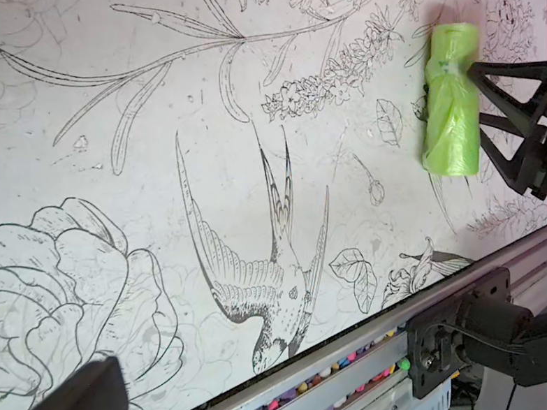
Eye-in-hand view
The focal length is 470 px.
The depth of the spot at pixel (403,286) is 44.1 centimetres.
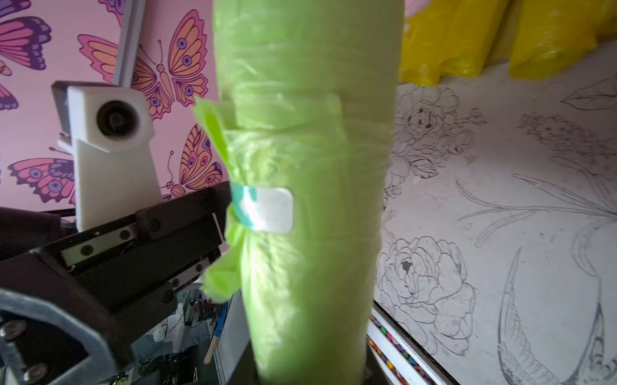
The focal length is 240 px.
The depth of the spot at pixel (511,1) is 26.7 centimetres.
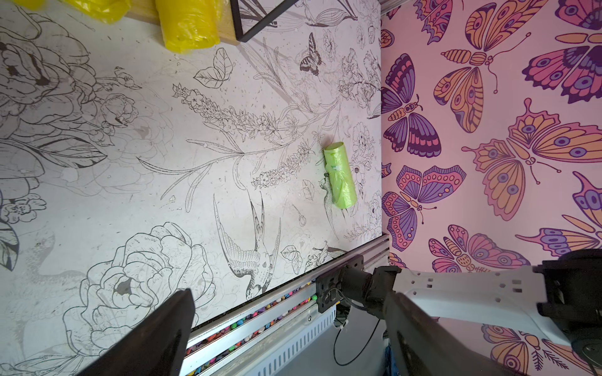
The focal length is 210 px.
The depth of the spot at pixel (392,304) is 10.1 centimetres.
